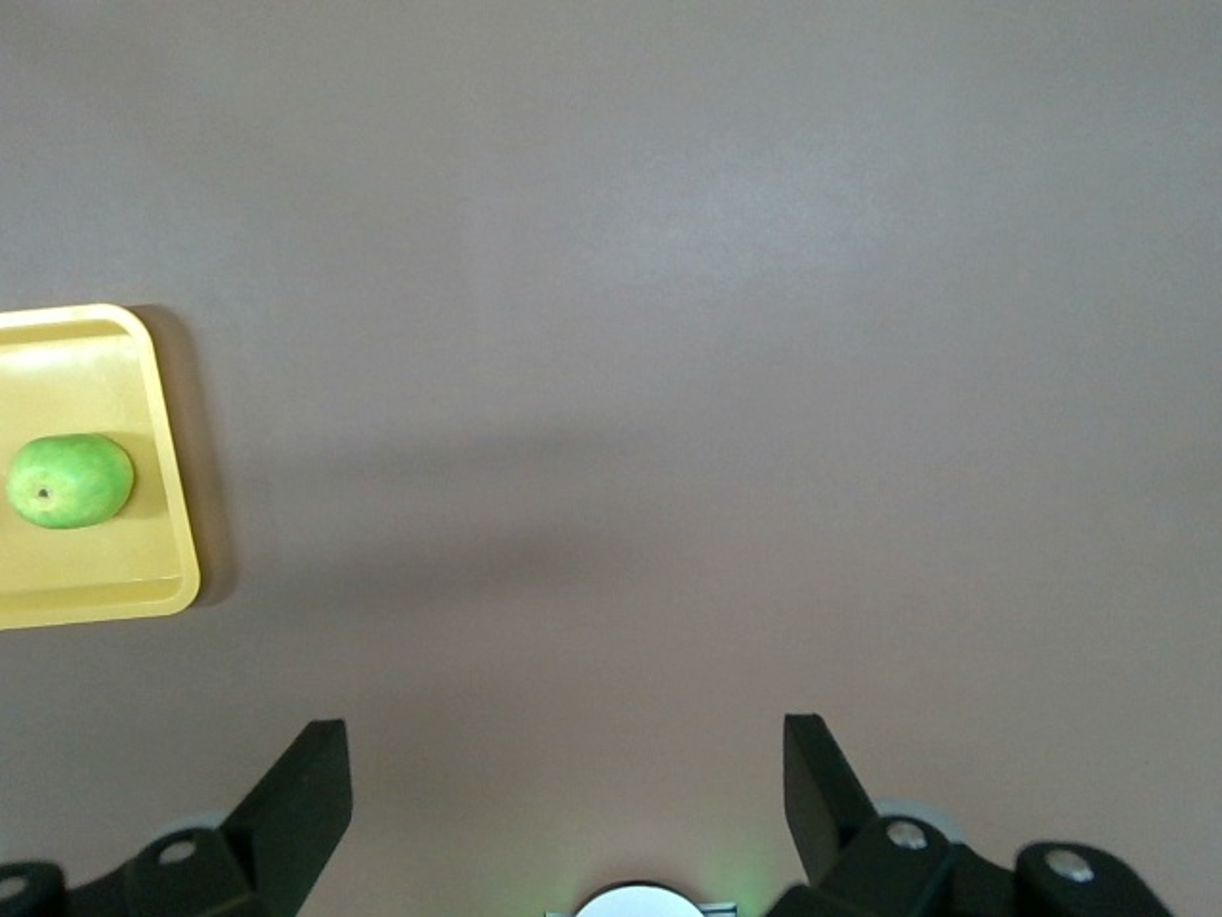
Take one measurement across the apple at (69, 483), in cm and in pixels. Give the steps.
Physical span: about 7.4 cm
Endpoints: (69, 434), (69, 528)
Span in pixels = 528 - 434 = 94 px
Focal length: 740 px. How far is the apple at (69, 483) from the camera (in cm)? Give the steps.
Distance = focal length * physical span / span in pixels = 740 * 7.4 / 94 = 58.3 cm
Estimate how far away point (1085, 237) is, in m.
0.58
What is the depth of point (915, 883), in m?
0.09
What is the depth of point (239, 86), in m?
0.57
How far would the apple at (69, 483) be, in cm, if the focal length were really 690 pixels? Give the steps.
Distance = focal length * physical span / span in pixels = 690 * 7.4 / 94 = 54.3 cm
